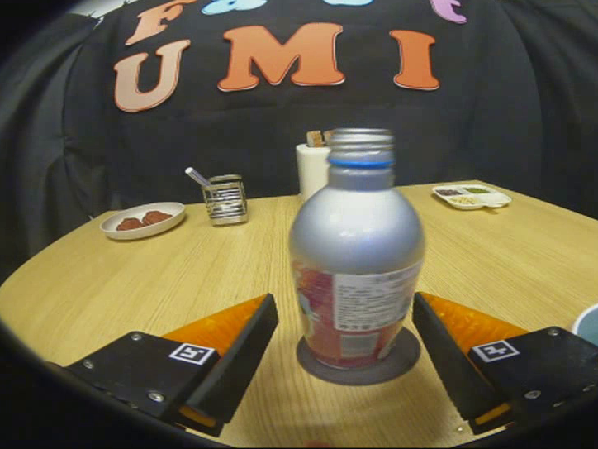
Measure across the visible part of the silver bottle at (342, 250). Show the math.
Real size ≈ 6.0 cm
Endpoints: (290, 250), (423, 250)
Size in the image = 423 - 290 = 133 px
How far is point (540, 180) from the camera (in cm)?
79.0
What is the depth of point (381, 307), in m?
0.12
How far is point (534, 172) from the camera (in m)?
0.78
